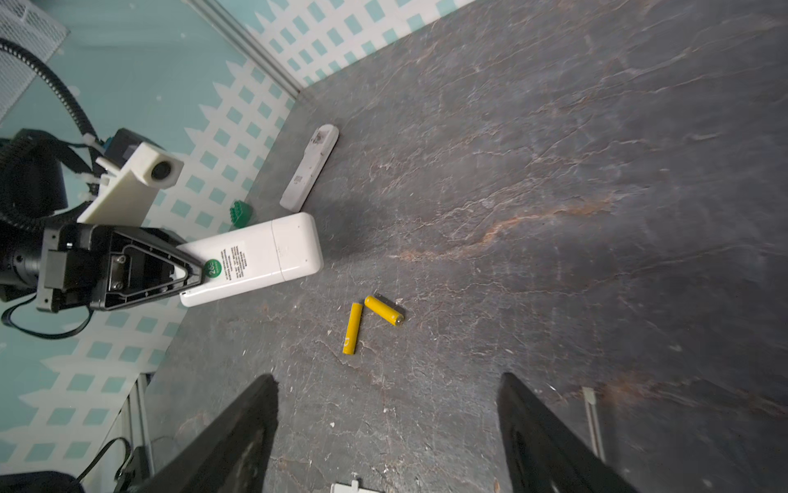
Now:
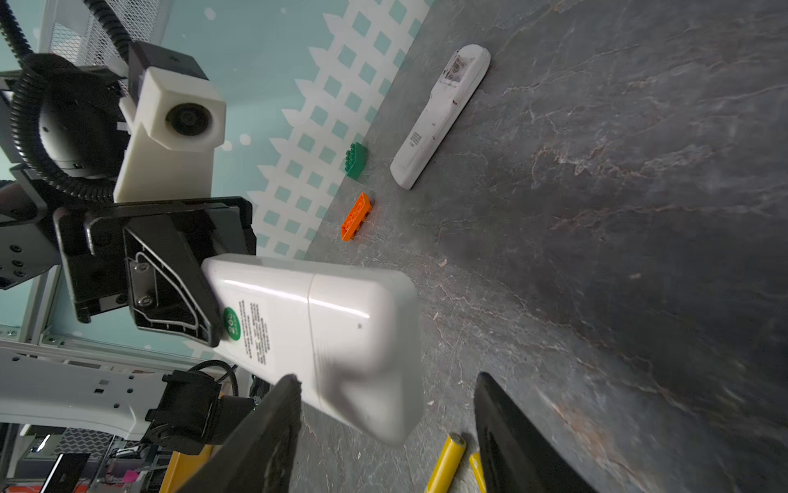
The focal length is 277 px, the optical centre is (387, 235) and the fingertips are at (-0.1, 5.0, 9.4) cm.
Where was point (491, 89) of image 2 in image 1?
[342, 146]
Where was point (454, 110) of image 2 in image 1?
[322, 158]
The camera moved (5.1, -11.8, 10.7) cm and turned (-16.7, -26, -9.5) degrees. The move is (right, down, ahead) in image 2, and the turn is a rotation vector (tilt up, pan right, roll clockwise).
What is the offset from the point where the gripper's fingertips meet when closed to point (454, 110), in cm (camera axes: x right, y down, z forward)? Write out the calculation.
In image 1: (322, 158)
Lens distortion: small
With the camera's turn undone = (322, 158) rotated by (16.7, 26, 9.5) degrees = (474, 58)
Parallax in y = 58 - 110 = -52 px
Pixels from centre = 58 - 235 = -177 px
Depth = (focal length * move down - pixels from centre * move ahead) / parallax = (277 * (-11.8) - (-177) * 10.7) / (-52) = (-3268.6 - (-1893.9)) / (-52) = -1374.7 / (-52) = 26.4 cm
Right of the camera ~ 6.4 cm
Down from the camera ~ -11.2 cm
Offset = (right, down, depth) - fingertips = (6.4, -11.2, 26.4) - (-0.1, 5.0, 9.4) = (6.5, -16.2, 17.0) cm
Between the fingers? no
